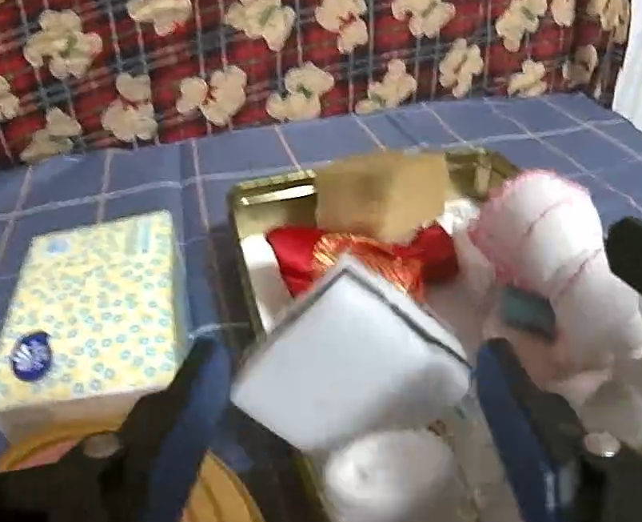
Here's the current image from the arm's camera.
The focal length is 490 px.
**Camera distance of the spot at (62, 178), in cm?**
42cm

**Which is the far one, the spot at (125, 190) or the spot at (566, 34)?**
the spot at (566, 34)

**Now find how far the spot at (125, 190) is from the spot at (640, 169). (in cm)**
51cm

